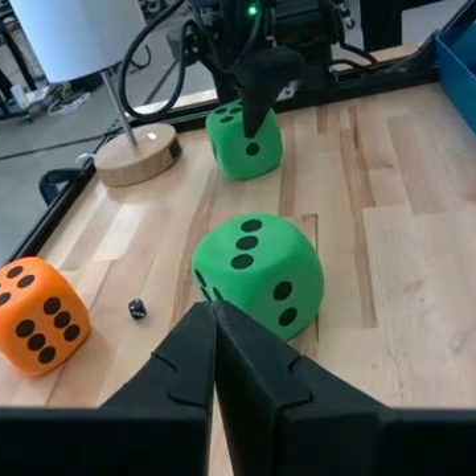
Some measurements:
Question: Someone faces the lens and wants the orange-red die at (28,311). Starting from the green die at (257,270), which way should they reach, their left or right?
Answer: right

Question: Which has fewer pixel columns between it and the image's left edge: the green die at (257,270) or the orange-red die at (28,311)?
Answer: the orange-red die

